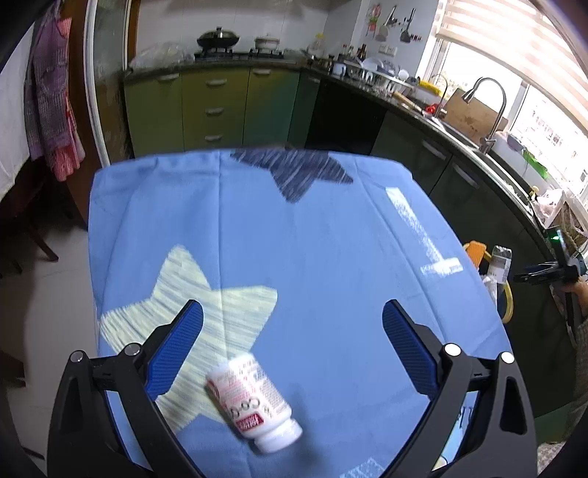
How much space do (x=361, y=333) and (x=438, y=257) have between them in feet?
0.686

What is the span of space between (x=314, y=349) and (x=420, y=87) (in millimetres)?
1672

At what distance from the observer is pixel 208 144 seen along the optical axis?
1505mm

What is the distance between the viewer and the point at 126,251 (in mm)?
231

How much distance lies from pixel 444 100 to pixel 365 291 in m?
1.498

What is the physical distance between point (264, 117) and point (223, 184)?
4.869ft

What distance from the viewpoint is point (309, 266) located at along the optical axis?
270 mm

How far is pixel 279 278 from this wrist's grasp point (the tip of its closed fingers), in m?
0.123

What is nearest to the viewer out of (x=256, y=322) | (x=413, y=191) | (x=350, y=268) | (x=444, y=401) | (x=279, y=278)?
(x=444, y=401)

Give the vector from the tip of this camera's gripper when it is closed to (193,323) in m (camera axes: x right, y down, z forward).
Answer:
(-0.048, 0.005, -0.033)

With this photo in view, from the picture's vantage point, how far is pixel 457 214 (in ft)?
2.373

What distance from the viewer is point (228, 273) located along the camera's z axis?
0.244 metres

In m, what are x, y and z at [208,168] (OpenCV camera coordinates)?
(-0.135, -0.118, 0.336)

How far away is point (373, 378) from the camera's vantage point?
0.193 metres

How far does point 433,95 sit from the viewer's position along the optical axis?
3.353 feet

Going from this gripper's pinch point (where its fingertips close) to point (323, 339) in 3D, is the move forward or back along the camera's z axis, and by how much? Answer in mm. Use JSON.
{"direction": "forward", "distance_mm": 85}

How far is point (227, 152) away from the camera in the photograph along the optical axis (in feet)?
1.176

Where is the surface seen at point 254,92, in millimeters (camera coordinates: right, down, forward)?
(-265, -1048, 1336)

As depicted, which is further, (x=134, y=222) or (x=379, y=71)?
(x=379, y=71)

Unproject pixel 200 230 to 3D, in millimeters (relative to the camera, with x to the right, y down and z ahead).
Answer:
(-118, -13, 273)

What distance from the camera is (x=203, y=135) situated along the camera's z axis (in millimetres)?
1428

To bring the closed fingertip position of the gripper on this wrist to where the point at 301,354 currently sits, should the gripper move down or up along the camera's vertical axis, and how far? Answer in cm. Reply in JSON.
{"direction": "down", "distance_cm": 7.6}

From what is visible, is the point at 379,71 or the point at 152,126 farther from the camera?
the point at 152,126

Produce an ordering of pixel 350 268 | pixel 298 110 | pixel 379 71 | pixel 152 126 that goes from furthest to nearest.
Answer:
pixel 298 110
pixel 152 126
pixel 379 71
pixel 350 268

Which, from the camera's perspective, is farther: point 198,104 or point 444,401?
point 198,104

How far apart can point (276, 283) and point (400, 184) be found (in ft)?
1.139

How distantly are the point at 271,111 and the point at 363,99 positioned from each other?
0.793 metres
